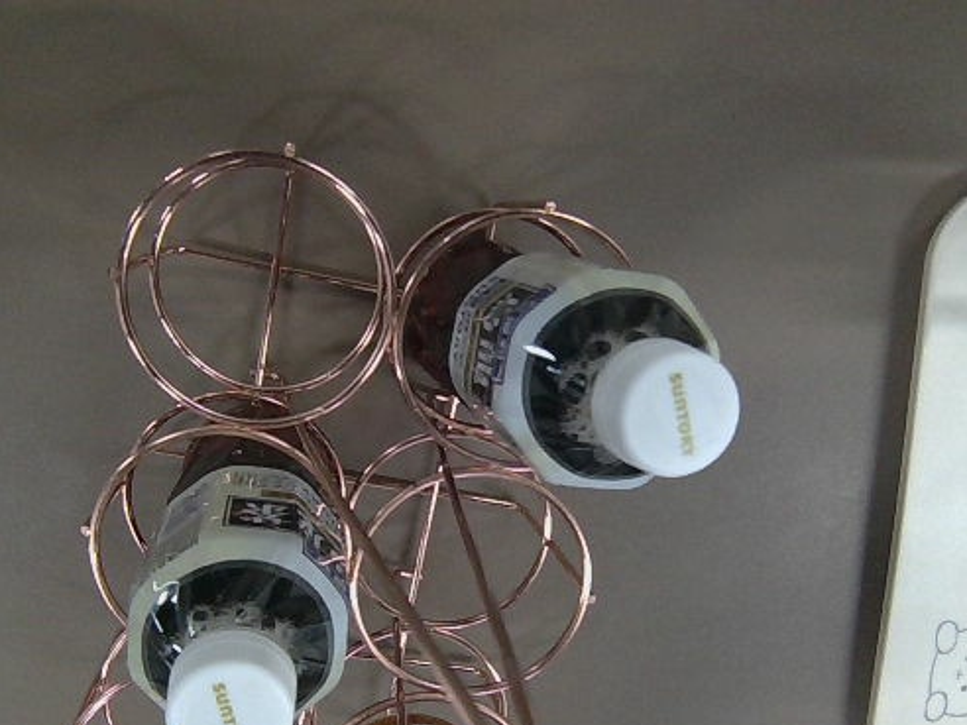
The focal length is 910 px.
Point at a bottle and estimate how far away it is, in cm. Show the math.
Position in the image: (590, 362)
Edge pixels: (547, 479), (597, 265)
Size in the image = √((597 − 547)² + (479 − 265)²) = 220 px
Actual size ≈ 6.0 cm
Depth = focal length × actual size ÷ size in the image = 910 × 6.0 ÷ 220 = 24.8 cm
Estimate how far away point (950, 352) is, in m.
0.43
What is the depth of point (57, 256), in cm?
38.8
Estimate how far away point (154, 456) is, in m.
0.42
